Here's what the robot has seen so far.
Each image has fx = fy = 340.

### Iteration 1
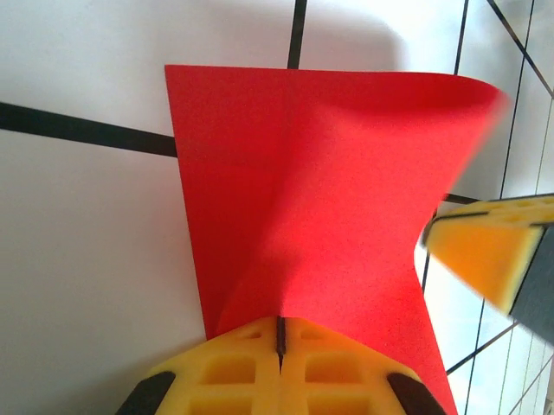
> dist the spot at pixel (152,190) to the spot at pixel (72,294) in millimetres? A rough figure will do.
23 millimeters

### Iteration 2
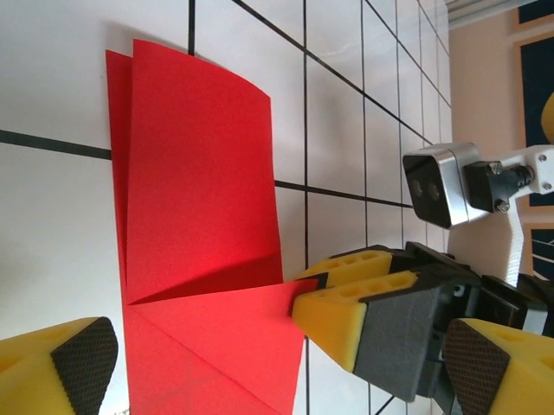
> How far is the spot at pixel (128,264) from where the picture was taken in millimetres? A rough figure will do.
136 millimeters
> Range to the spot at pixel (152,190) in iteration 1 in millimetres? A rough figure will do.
68 millimeters
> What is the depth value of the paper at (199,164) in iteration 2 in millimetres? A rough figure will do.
165 millimeters
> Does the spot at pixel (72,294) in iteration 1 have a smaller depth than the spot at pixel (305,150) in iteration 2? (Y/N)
Y
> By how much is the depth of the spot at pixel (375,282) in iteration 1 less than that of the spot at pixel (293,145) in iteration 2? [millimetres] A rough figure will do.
107 millimeters
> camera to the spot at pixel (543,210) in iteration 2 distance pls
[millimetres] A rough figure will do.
609 millimeters
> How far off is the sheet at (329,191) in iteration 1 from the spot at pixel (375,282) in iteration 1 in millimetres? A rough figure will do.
44 millimeters
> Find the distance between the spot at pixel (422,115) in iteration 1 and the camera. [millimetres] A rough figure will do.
109 millimeters
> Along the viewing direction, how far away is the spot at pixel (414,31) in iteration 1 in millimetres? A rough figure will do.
125 millimeters
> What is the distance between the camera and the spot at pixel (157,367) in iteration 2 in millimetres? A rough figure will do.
144 millimeters
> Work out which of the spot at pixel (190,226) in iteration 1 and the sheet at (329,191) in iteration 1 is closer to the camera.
The spot at pixel (190,226) in iteration 1
